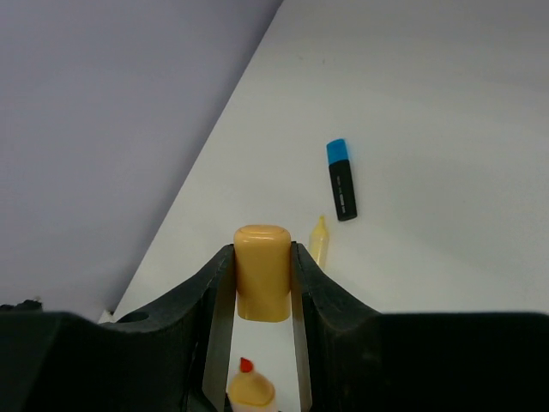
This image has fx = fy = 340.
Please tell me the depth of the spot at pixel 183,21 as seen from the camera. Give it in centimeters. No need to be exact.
55 cm
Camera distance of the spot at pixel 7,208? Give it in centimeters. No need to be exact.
48 cm
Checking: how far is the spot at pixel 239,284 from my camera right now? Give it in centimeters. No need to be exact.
14 cm
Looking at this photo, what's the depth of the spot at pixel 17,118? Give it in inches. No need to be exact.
18 in
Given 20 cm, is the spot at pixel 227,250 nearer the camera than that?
yes
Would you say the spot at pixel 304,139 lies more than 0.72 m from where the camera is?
no
